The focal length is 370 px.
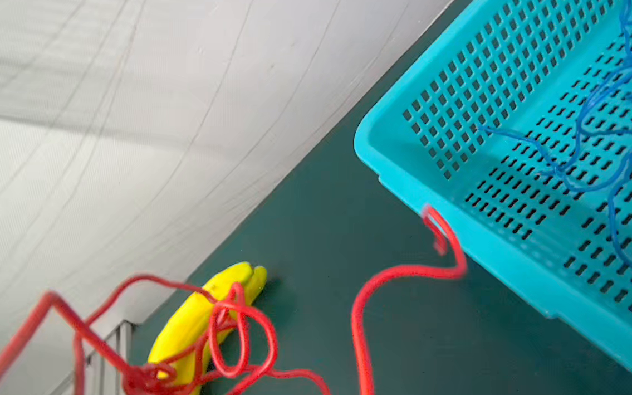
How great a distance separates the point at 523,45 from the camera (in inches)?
12.52

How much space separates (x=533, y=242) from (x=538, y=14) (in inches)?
7.33

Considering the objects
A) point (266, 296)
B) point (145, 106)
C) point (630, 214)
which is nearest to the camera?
point (630, 214)

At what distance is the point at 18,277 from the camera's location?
494mm

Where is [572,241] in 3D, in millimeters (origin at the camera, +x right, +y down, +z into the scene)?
(185, 30, 254)

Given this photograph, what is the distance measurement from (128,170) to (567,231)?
47.9 centimetres

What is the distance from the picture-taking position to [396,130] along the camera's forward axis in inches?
12.10

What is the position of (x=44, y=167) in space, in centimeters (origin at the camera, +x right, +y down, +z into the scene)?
(-30.5, -3.0, 45.7)

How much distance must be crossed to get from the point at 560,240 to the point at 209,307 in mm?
323

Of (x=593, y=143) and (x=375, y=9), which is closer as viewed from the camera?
(x=593, y=143)

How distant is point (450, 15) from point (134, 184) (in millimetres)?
471

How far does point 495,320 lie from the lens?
0.259 metres

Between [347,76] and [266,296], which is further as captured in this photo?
[347,76]

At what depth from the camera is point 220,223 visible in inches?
22.44

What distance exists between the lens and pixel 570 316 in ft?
0.476

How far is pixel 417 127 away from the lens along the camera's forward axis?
12.36 inches

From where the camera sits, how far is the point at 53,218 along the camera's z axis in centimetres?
48.1

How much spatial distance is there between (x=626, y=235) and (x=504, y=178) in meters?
0.101

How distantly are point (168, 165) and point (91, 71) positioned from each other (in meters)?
0.126

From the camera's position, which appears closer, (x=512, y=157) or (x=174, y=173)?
(x=512, y=157)

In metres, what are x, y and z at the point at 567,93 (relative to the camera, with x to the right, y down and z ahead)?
(0.230, -0.089, 0.329)

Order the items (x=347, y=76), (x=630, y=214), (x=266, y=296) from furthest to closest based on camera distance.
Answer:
1. (x=347, y=76)
2. (x=266, y=296)
3. (x=630, y=214)

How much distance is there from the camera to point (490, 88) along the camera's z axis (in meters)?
0.327
